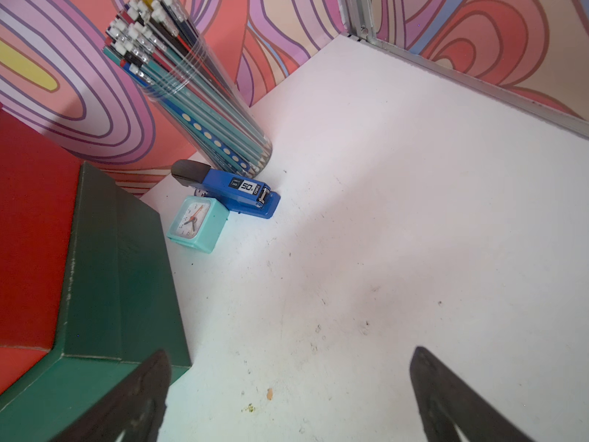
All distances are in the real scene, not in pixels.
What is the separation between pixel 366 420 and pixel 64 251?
269 millimetres

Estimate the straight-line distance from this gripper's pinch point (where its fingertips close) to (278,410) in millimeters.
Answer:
136

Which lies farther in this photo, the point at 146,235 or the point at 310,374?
the point at 146,235

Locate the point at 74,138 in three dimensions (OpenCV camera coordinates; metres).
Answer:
(-0.352, -0.123, 0.394)

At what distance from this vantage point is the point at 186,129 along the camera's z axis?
0.928 ft

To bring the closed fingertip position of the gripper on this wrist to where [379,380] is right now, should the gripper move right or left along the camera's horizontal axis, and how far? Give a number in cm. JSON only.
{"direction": "right", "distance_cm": 6.1}

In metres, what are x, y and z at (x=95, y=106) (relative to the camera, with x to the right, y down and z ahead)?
(-0.306, -0.165, 0.380)

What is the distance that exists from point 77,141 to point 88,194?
0.661 ft

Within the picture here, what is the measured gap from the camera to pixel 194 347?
0.256 metres

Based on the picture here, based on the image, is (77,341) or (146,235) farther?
(146,235)

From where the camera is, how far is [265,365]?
0.712ft

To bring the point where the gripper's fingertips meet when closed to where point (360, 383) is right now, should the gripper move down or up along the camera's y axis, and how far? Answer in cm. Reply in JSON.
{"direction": "down", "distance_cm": 6.1}

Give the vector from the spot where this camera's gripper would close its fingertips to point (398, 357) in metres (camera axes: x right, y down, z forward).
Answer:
(0.076, 0.042, 0.086)

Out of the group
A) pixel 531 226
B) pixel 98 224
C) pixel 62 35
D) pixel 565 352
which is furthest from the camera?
pixel 62 35

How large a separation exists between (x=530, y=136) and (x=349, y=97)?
0.202 m

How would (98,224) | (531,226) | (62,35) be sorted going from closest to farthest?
(531,226) → (98,224) → (62,35)

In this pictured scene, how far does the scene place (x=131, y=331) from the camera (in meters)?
0.213

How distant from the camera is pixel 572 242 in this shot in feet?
0.567

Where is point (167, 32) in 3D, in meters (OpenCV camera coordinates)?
(-0.111, -0.154, 0.216)

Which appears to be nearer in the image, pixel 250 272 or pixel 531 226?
pixel 531 226

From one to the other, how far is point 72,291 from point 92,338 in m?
0.037

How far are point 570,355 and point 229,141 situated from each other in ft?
1.075

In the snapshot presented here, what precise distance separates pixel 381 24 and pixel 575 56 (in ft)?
0.853

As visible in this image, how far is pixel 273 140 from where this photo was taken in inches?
14.46

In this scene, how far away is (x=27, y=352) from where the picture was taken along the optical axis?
0.492ft

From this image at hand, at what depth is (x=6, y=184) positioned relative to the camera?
20.0 centimetres

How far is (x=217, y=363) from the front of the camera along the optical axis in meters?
0.237
